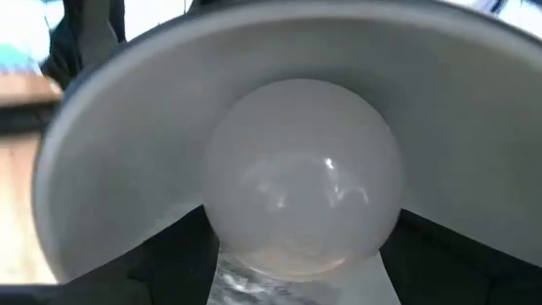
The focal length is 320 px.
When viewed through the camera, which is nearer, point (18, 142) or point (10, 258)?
point (10, 258)

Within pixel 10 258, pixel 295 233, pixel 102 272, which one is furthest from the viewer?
pixel 10 258

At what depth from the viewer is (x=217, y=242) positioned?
0.314 ft

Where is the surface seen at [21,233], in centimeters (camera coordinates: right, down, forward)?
(-30.3, 9.8, 37.7)

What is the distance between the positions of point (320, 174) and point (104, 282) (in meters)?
0.053

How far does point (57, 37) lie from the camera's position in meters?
0.418

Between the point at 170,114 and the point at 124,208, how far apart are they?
0.034m

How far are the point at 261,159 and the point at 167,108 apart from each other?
31mm

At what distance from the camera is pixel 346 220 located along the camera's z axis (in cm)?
8.1

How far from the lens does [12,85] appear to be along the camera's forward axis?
561 millimetres

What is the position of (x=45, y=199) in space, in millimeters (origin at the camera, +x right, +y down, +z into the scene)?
(-57, 12, 79)

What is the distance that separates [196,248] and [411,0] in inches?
2.95

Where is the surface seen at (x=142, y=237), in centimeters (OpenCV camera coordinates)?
(-4.4, 2.9, 10.6)

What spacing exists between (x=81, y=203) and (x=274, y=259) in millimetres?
56

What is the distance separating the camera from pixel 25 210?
39.9cm

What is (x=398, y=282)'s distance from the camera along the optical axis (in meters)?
0.089

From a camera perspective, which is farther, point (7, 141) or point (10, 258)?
point (7, 141)

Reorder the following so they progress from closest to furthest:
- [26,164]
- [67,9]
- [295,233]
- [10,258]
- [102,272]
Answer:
[102,272], [295,233], [10,258], [67,9], [26,164]

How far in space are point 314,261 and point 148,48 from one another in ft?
0.217

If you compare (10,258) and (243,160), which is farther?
(10,258)

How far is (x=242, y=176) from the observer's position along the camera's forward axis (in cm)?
8.3

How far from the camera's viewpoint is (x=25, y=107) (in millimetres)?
510

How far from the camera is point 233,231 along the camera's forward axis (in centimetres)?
8.3
